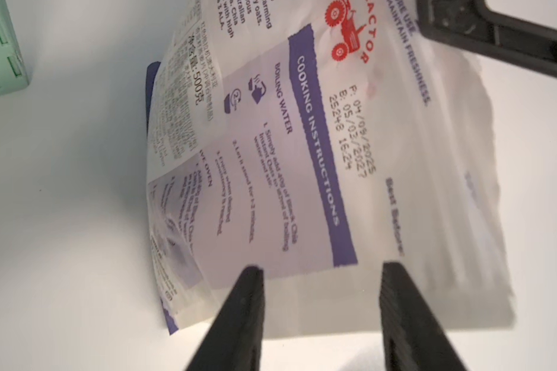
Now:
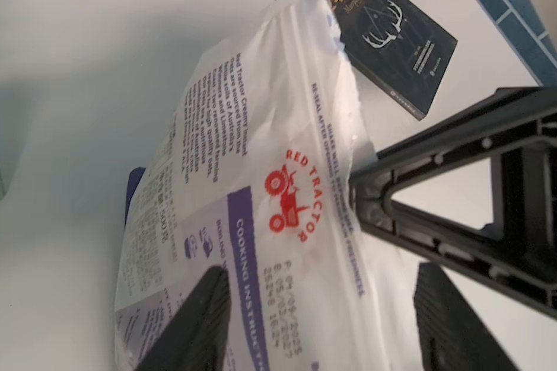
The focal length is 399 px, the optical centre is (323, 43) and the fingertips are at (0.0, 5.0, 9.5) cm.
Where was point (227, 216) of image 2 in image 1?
[288, 57]
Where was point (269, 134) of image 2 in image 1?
out of view
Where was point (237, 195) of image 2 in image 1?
[299, 36]
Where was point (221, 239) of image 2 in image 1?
[278, 80]
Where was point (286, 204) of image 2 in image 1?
[346, 30]
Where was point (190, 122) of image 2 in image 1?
out of view
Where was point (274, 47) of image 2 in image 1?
out of view
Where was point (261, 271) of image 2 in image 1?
[326, 100]
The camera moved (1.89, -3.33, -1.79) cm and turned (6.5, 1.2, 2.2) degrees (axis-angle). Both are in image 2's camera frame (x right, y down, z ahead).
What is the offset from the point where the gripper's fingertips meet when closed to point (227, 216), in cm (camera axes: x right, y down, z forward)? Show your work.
Match in image 1: (288, 57)
Lens distortion: small, but non-square pixels can throw off triangulation
Depth: about 13.6 cm
Right of the camera: about -3.3 cm
Down from the camera: about 5.5 cm
From the fingertips = (right, down, depth) - fingertips = (-3.3, 5.5, 13.6) - (0.0, 5.0, 9.5) = (-3.3, 0.5, 4.1) cm
Would the fingertips close on that exact spot? no
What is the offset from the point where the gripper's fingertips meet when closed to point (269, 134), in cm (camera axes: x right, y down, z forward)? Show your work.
Match in image 1: out of view, so can't triangulate
Depth: about 13.7 cm
Right of the camera: about -1.9 cm
Down from the camera: about 2.9 cm
From the fingertips = (right, down, depth) - fingertips = (-1.9, 2.9, 13.7) - (0.0, 5.0, 9.5) = (-1.9, -2.1, 4.2) cm
Would the fingertips close on that exact spot? no
